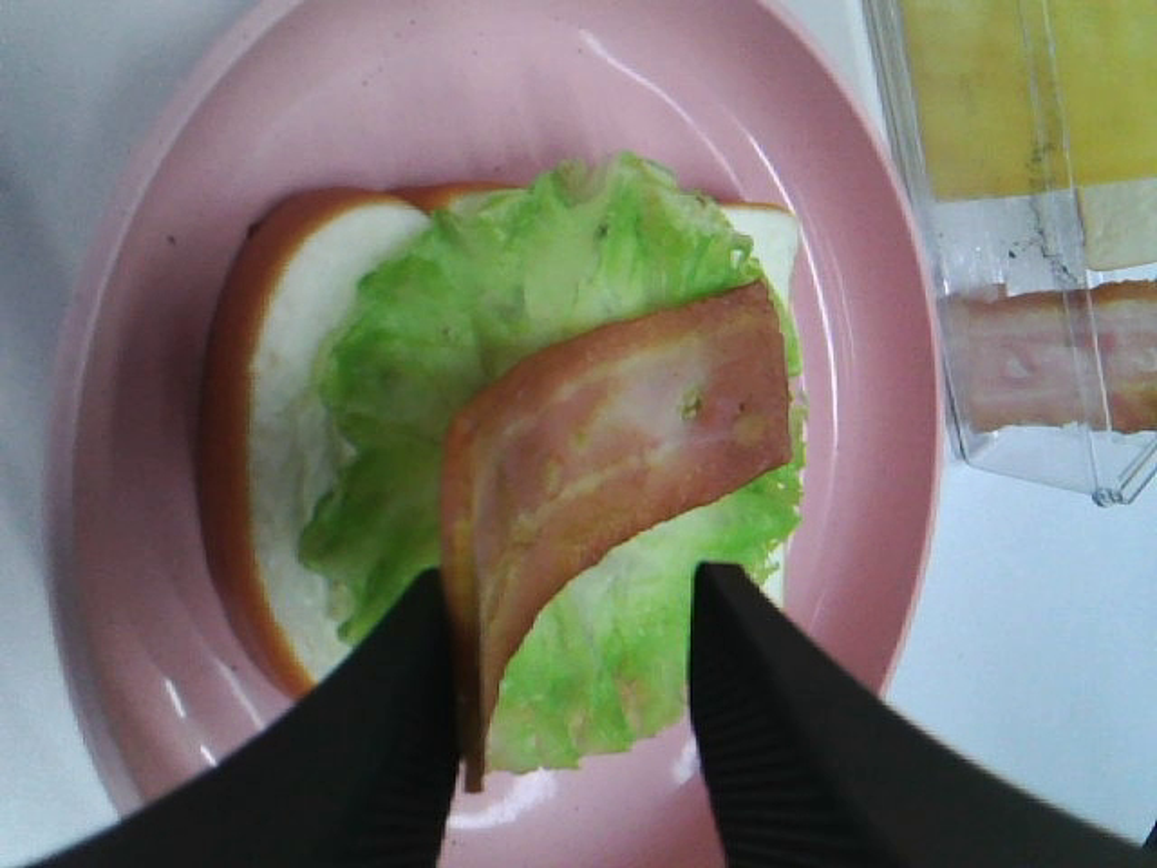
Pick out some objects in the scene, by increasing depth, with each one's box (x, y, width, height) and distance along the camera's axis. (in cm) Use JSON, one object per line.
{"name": "white bread slice", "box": [199, 184, 600, 510], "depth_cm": 13.8}
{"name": "green lettuce leaf", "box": [300, 154, 503, 616], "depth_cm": 15.6}
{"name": "pink plate", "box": [51, 0, 889, 868], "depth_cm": 20.7}
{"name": "yellow cheese slice", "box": [902, 0, 255, 269], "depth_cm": 24.4}
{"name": "clear plastic container", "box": [864, 0, 293, 505], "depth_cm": 24.6}

